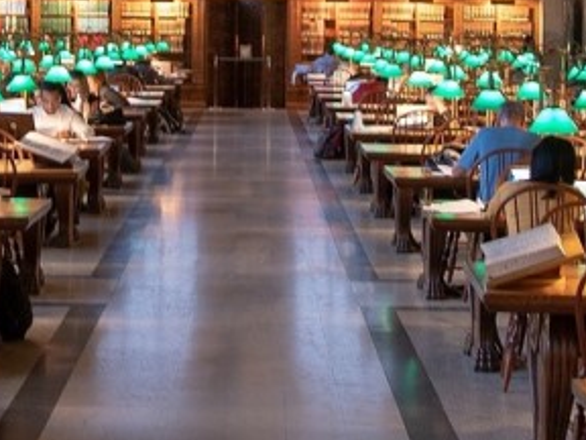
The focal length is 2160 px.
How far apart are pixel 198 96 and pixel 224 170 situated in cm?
1601

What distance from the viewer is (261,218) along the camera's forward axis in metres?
17.1

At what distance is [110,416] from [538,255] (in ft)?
7.02

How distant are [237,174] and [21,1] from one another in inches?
623

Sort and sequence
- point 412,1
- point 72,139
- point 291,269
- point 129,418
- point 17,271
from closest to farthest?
point 129,418, point 17,271, point 291,269, point 72,139, point 412,1

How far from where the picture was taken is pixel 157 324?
11137 millimetres

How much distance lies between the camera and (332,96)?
2856cm

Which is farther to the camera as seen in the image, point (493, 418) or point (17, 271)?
point (17, 271)

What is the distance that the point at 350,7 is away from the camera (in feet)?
126

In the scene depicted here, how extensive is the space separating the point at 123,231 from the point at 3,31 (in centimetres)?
2058

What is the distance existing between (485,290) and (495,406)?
175 centimetres

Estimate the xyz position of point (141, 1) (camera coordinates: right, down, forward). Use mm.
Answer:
(-2705, -3903, 38452)

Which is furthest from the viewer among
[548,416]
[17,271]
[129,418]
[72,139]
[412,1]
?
[412,1]

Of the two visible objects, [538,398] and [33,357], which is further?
[33,357]

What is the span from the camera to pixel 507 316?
36.0 ft

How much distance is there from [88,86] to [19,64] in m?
2.32

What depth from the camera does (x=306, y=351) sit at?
1038 cm

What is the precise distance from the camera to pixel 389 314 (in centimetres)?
1160

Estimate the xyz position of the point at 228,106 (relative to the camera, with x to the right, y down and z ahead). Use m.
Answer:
(-1.15, -2.03, 38.74)

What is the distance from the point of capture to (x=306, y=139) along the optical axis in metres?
28.7

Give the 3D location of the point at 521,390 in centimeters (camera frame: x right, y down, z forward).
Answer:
(98, 73, 926)

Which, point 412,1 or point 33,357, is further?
point 412,1

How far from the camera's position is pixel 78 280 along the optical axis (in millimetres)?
12917
